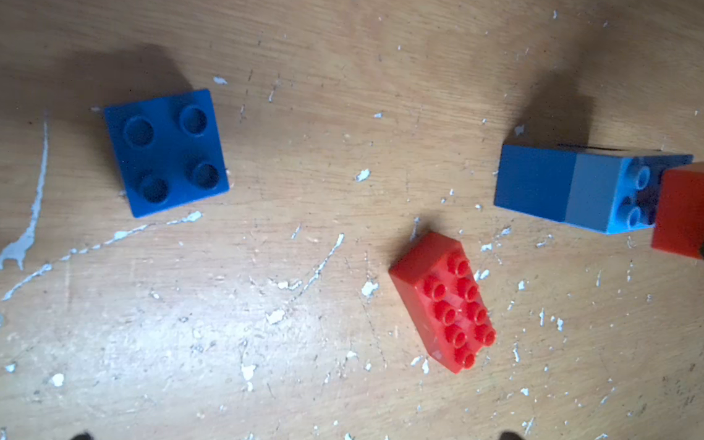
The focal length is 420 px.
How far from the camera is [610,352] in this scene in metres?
0.388

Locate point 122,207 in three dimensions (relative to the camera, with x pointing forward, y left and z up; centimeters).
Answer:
(13.3, 8.0, 0.4)

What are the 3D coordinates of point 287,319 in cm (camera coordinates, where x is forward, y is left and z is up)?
(18.6, 3.0, -4.2)

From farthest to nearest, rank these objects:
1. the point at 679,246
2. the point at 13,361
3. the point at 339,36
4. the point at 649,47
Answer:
the point at 649,47 > the point at 679,246 > the point at 339,36 > the point at 13,361

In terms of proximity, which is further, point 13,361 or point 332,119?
point 332,119

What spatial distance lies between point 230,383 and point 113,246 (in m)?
0.078

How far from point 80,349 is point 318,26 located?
0.144m

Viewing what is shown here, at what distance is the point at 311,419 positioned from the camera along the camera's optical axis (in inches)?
8.21

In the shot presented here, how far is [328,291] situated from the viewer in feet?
0.642

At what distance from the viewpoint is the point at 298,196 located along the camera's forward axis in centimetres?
17.4

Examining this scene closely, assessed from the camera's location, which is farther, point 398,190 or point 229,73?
point 398,190

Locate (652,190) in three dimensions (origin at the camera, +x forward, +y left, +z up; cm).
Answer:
(20.4, -12.7, 1.2)

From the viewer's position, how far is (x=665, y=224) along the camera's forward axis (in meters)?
0.199

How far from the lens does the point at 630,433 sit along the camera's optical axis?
1.504ft

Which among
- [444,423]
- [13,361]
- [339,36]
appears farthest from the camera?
[444,423]

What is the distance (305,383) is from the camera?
0.201 meters

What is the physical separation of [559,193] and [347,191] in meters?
0.102

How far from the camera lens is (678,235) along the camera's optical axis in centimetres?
19.6

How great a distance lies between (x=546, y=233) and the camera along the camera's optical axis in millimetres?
288

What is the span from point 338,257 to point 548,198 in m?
0.107

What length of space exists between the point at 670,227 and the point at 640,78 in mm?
152

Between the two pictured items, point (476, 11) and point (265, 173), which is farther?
point (476, 11)

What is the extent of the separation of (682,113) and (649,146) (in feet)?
0.139
